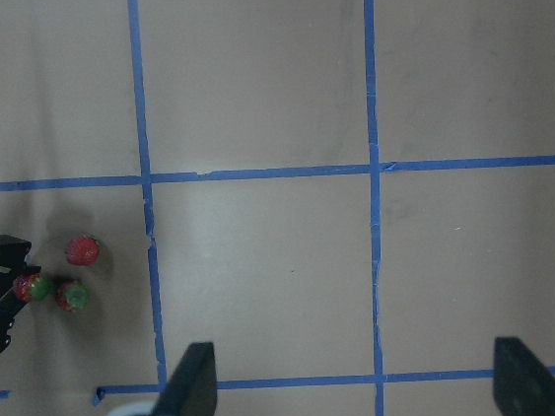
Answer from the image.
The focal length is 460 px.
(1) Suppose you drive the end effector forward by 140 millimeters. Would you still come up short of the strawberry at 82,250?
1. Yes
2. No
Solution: 1
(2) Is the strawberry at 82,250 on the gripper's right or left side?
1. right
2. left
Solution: 2
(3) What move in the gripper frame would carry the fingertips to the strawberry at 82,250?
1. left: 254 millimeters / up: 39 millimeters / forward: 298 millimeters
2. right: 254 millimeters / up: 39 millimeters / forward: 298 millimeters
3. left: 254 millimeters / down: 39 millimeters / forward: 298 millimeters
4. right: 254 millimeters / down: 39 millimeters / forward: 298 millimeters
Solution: 3
